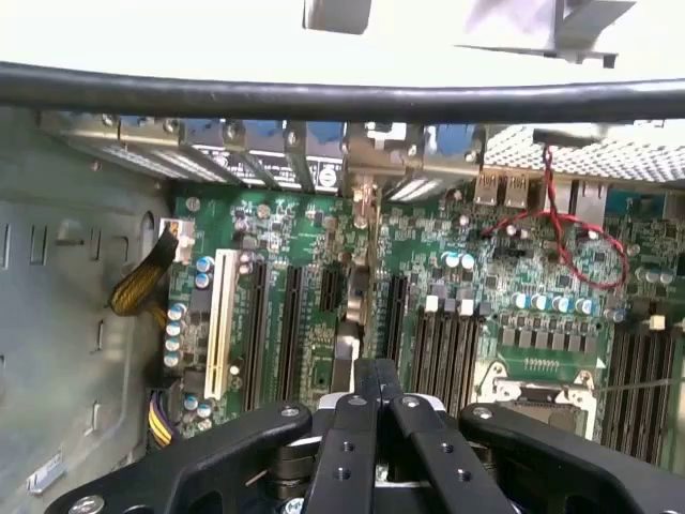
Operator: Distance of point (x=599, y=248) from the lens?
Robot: 0.258m.
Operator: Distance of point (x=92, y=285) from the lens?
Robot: 0.185m.
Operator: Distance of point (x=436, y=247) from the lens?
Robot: 0.255m.
